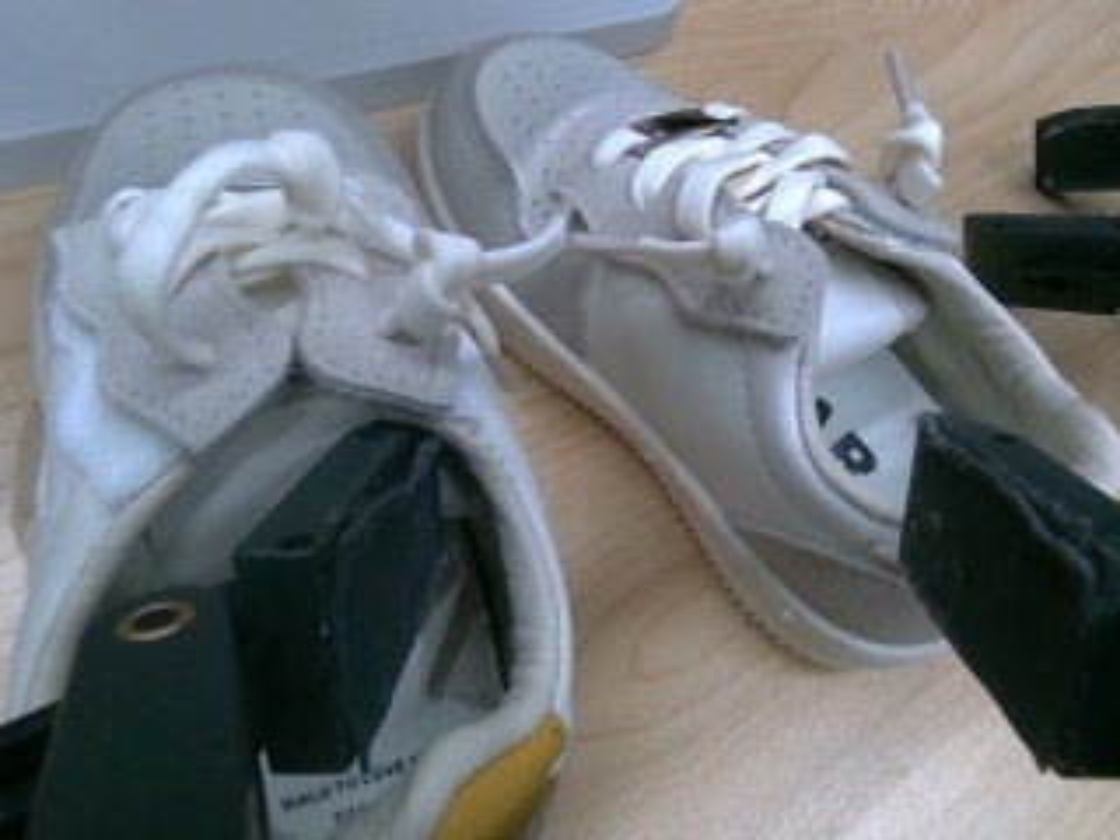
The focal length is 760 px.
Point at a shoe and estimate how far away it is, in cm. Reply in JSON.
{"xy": [757, 316], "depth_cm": 11.7}
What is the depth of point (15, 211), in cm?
16.0
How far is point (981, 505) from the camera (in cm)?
8.1
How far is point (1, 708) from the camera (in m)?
0.123
